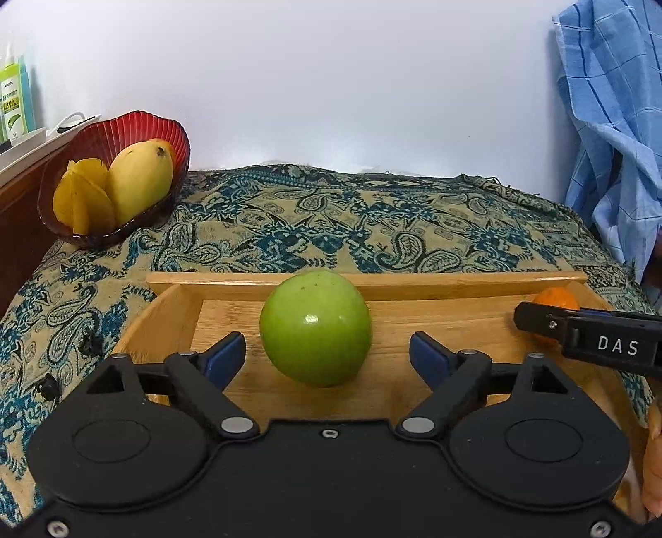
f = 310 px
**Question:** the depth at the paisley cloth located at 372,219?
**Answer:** Depth: 33.1 cm.

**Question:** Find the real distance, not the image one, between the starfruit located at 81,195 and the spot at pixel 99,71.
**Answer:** Approximately 37.6 cm.

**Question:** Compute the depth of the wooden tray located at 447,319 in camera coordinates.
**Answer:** The camera is 20.5 cm from the wooden tray located at 447,319.

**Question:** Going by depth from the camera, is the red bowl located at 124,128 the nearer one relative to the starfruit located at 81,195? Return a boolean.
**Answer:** False

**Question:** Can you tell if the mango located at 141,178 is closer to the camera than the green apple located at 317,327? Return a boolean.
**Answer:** False

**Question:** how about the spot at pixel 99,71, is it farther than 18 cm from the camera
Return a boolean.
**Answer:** True

